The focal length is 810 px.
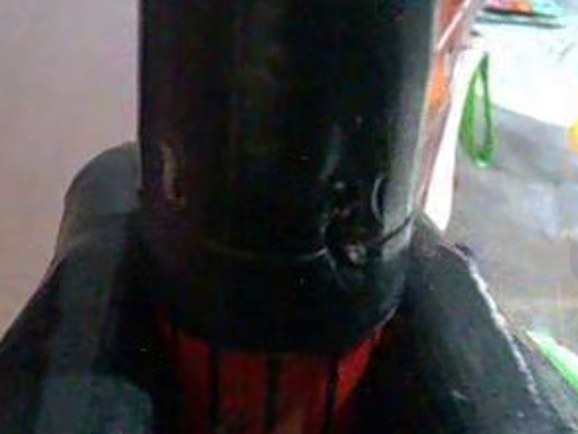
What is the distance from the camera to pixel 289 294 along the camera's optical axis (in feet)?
0.201

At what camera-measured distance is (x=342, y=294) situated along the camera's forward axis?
0.205 feet

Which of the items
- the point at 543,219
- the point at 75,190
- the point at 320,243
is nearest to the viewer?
the point at 320,243

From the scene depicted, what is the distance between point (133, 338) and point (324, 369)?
1.5 centimetres

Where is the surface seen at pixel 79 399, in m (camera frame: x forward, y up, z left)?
(0.058, -0.013, 0.015)

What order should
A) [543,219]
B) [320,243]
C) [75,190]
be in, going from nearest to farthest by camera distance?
1. [320,243]
2. [75,190]
3. [543,219]

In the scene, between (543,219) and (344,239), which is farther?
(543,219)

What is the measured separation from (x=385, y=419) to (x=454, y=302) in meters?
0.011

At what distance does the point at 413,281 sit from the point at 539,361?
0.038 feet

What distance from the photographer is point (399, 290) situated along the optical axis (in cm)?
6.9

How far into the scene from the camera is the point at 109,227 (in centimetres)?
7.4

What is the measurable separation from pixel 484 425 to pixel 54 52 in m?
0.282

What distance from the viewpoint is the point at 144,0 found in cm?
5.8

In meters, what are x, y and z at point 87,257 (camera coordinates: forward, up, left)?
(0.070, -0.004, 0.018)

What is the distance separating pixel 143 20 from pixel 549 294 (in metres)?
1.194

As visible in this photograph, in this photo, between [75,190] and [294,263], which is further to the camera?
[75,190]

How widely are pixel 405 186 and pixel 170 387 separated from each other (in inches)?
1.04

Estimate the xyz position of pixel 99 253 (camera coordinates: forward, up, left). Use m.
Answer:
(0.071, -0.003, 0.017)

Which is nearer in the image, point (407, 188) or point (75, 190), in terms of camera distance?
point (407, 188)

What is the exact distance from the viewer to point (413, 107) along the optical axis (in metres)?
0.059

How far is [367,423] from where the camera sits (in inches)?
2.83

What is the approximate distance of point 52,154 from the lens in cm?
34.5

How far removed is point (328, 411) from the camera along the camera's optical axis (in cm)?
6.9
